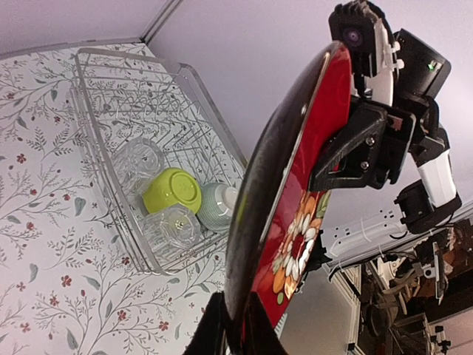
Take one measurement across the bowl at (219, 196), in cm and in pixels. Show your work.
Real size: about 9.7 cm
Edges: (210, 230), (221, 183)
Apparent size = sqrt((221 - 210)^2 + (230 - 183)^2) = 48 px
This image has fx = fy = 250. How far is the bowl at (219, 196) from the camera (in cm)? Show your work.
Distance = focal length * real size / apparent size = 250 * 9.7 / 48 = 50.5 cm
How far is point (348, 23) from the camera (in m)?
0.139
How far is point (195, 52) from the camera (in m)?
0.689
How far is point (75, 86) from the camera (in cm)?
42.9
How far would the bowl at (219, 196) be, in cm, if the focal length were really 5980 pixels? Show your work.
Distance = focal length * real size / apparent size = 5980 * 9.7 / 48 = 1208.5 cm
